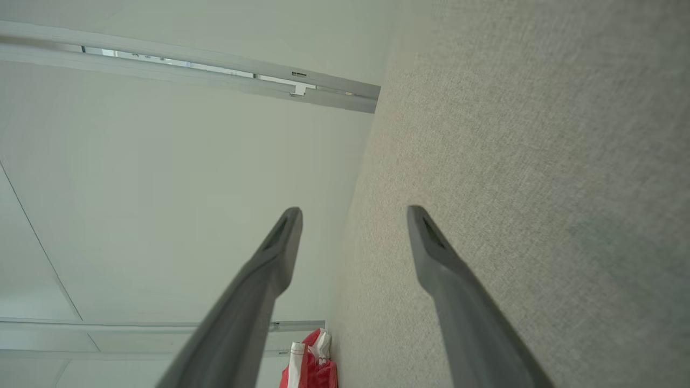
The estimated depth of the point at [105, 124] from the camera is 0.636 m.
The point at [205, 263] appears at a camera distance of 0.910 m.
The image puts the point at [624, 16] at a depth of 0.104 m.
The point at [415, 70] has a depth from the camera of 0.278 m.
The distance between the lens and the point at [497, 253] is 0.159 m.
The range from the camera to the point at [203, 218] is 0.820 m.
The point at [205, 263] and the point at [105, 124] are 0.506 m apart.
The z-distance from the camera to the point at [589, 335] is 0.113 m.
